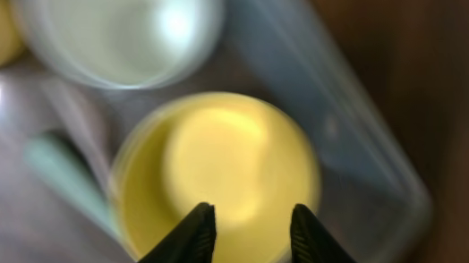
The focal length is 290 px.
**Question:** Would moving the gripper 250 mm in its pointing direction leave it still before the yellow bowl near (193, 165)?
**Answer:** No.

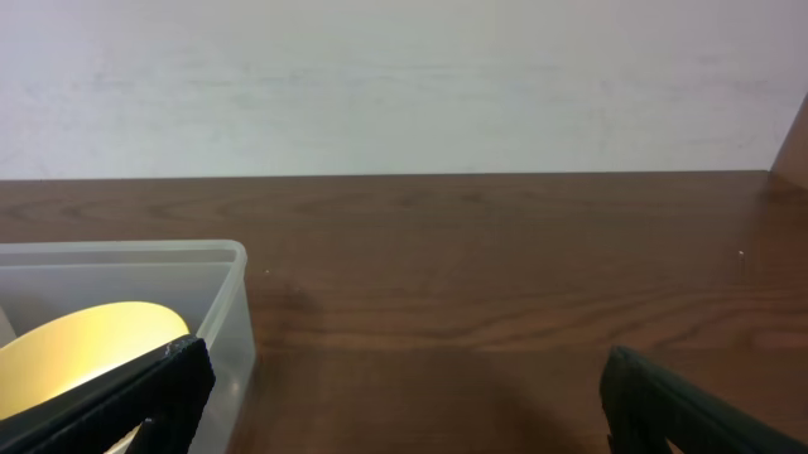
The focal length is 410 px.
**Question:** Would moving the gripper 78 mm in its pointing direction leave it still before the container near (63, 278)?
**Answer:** Yes.

